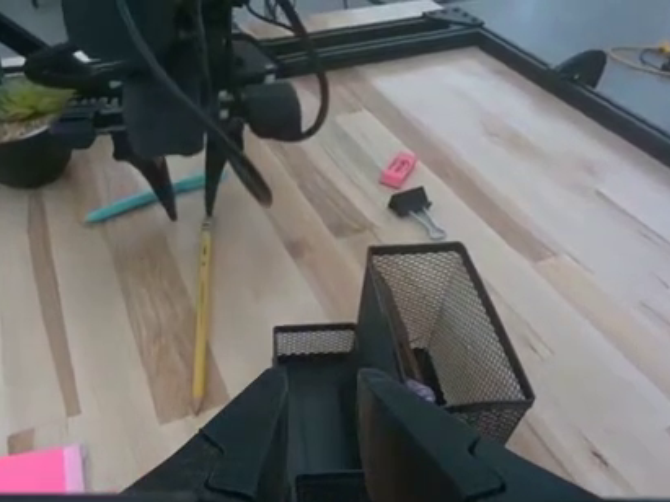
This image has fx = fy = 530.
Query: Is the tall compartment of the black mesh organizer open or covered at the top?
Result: Open at the top
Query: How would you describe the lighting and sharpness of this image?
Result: The scene is evenly lit with soft, bright light, and the image is slightly soft in detail.
Query: If the gripper moves 20 centimetres in the direction it points, is it still short of the yellow pencil seen at (201, 318), or not? (yes/no)
Result: Yes.
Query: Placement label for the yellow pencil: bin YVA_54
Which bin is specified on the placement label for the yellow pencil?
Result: YVA_54
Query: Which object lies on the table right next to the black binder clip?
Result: A pink eraser
